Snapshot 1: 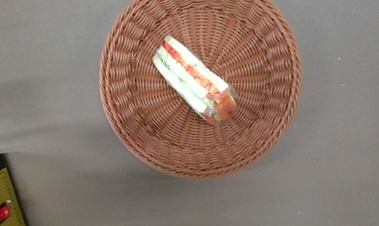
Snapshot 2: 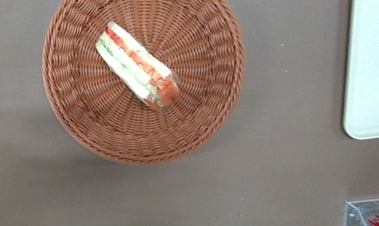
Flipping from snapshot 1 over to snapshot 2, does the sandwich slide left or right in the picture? left
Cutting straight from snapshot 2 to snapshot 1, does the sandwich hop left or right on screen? right
